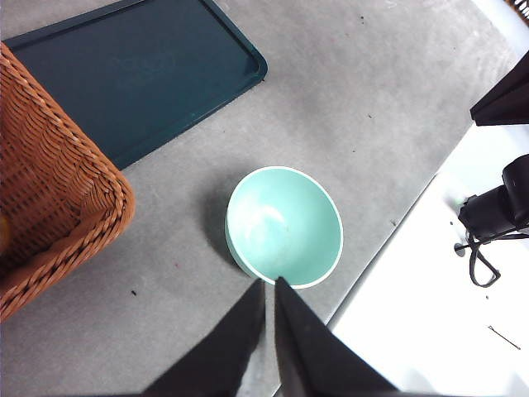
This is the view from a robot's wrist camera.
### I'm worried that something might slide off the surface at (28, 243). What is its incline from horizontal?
1 degree

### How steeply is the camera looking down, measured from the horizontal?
58 degrees

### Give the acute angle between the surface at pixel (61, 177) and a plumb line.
21 degrees

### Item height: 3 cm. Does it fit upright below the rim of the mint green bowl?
yes

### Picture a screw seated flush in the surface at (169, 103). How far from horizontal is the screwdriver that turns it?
89 degrees

